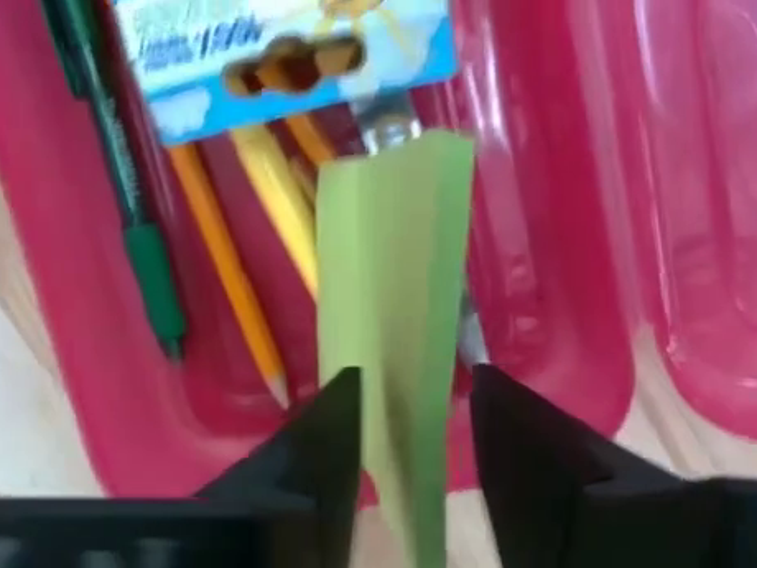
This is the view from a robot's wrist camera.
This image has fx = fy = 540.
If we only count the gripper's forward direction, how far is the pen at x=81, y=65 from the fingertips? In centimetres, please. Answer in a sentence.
The forward distance from the fingertips along the approach axis to the pen at x=81, y=65 is 6.7 centimetres.

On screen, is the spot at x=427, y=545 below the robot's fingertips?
Yes.

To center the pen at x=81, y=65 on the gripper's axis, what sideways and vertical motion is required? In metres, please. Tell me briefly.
You'd move 0.089 metres to the left and 0.064 metres up.

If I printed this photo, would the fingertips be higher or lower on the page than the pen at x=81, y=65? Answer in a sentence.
In the photo, the fingertips appear lower than the pen at x=81, y=65.

